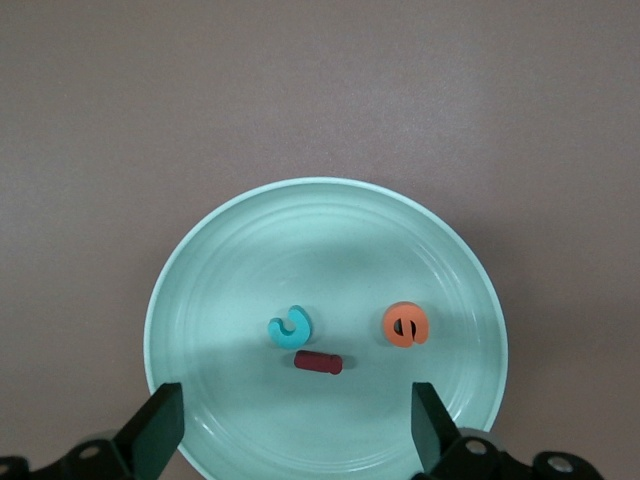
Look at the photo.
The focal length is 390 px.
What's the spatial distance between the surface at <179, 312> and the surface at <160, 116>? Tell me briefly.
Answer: Roughly 4.5 in in a straight line.
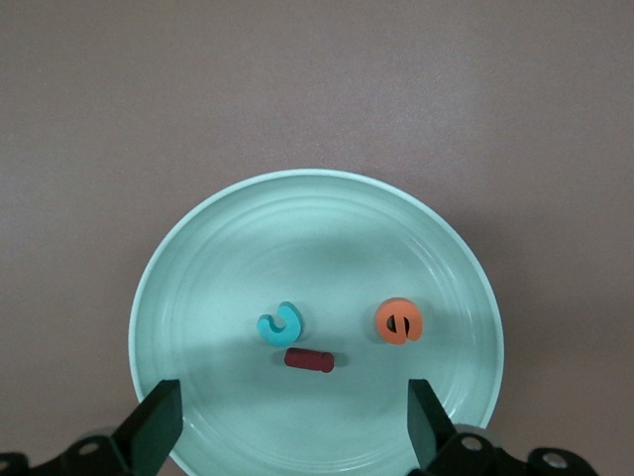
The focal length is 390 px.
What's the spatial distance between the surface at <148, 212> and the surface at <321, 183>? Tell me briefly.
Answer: Roughly 4.2 in in a straight line.
